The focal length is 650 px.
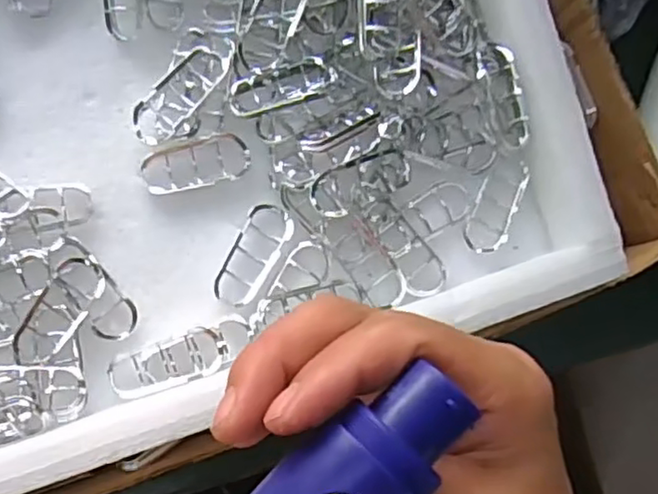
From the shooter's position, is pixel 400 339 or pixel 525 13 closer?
pixel 400 339

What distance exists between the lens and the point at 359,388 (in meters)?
0.180

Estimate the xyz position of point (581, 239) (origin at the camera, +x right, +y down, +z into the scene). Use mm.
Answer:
(115, 0, 330)

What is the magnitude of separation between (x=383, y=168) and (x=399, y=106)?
1.16 inches

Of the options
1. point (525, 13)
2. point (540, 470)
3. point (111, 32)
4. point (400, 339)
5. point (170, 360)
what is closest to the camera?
point (400, 339)

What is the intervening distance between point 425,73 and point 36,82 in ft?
0.601

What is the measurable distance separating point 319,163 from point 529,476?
171mm

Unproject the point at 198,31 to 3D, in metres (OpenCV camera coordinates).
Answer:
(-0.063, -0.099, 0.318)

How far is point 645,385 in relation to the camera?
0.763 metres

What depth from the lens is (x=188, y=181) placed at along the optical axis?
30.4 centimetres

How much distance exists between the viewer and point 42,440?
0.801ft

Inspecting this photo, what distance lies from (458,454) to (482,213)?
15.6 cm

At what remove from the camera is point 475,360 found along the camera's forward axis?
0.194 meters

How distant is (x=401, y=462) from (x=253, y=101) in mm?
194

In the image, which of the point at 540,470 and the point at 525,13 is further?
the point at 525,13

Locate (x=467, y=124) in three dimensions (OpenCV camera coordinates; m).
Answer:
(0.063, -0.056, 0.341)

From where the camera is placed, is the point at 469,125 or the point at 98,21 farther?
the point at 469,125

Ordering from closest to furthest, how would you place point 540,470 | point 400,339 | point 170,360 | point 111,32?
point 400,339, point 540,470, point 170,360, point 111,32

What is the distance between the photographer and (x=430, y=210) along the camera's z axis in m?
0.332

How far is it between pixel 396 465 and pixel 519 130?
0.219 meters

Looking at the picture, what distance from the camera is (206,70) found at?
313 millimetres

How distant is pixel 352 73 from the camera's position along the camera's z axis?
1.073 ft

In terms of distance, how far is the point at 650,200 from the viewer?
0.371 metres
